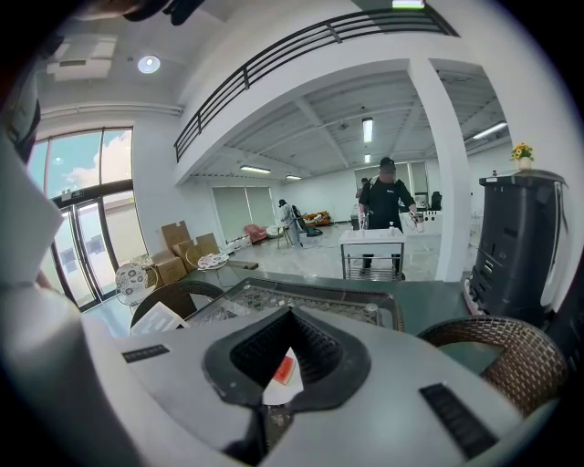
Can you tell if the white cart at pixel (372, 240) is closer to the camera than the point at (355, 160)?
yes
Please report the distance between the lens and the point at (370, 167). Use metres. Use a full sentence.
The distance between the lens and the point at (370, 167) is 4.77 m.
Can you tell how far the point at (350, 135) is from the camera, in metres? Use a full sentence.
The range from the camera to the point at (350, 135) is 2.75 m.
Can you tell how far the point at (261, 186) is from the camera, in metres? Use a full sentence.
In camera coordinates, the point at (261, 186) has a depth of 5.49 m.
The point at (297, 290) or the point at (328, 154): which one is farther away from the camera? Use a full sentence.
Checking the point at (297, 290) against the point at (328, 154), the farther from the camera turns out to be the point at (328, 154).
